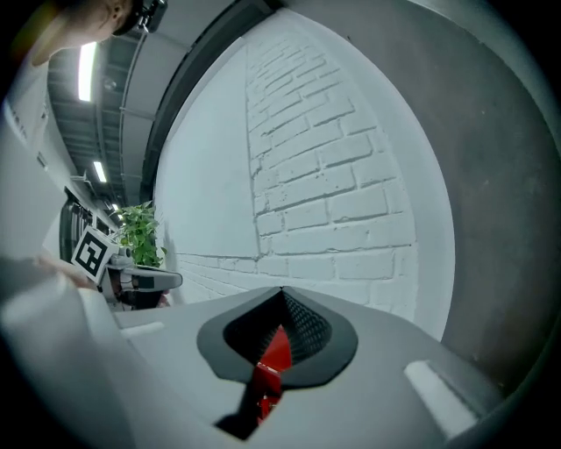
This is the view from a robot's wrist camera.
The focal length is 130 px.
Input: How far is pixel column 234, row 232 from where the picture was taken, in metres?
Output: roughly 0.464 metres
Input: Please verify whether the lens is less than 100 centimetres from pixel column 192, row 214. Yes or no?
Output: yes
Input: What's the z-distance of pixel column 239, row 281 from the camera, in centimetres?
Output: roughly 45.9 centimetres
